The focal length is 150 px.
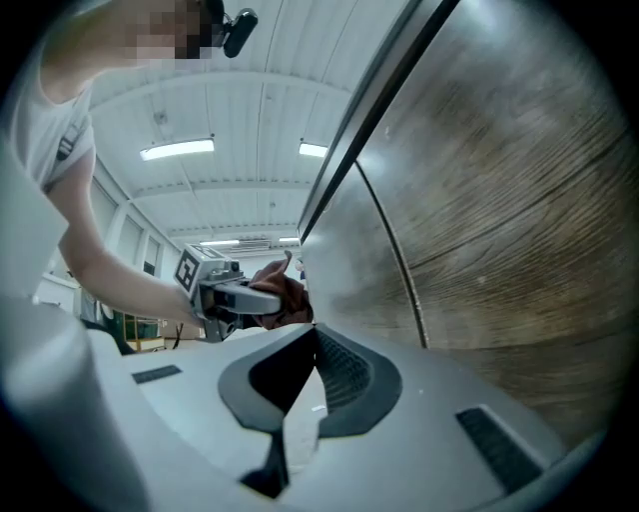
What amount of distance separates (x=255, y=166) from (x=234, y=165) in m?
0.37

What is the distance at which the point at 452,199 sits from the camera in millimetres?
109

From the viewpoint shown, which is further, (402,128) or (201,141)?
(201,141)

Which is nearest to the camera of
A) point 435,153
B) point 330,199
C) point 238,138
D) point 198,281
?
point 435,153

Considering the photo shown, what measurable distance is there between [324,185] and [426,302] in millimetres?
310

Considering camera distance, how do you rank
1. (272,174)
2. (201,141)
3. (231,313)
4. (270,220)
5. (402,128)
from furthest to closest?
(270,220) → (272,174) → (201,141) → (231,313) → (402,128)

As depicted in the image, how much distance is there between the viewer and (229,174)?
2356 millimetres

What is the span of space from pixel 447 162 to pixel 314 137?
2.70m

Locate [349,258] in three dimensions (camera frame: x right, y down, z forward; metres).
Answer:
(0.058, 0.011, 0.281)

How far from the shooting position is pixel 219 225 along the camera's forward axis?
355.9 cm

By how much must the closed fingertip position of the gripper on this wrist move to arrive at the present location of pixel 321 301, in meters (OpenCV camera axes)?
(0.015, 0.087, 0.316)

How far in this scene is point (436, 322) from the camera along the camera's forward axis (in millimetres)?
129

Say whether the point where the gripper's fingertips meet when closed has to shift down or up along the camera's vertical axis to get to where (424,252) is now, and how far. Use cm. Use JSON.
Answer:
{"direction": "up", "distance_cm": 5.3}

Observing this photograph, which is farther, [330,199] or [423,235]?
[330,199]

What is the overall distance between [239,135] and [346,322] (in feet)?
8.85

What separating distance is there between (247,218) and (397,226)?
404.7 centimetres

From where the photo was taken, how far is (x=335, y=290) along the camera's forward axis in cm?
34.0

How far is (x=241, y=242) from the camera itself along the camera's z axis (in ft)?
13.84

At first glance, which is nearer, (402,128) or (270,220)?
(402,128)

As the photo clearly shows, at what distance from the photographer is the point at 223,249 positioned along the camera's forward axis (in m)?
4.20

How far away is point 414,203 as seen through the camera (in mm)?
149

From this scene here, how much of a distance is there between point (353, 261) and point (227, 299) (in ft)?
0.70

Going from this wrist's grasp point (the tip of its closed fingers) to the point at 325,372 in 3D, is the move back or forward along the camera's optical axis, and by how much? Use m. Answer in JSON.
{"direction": "back", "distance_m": 0.020}

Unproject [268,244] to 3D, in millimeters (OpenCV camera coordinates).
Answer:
(-1605, -260, 4593)

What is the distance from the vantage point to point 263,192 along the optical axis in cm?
295.3

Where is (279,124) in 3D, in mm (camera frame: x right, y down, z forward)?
(-588, -1878, 1782)

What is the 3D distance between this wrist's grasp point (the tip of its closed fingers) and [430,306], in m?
0.13
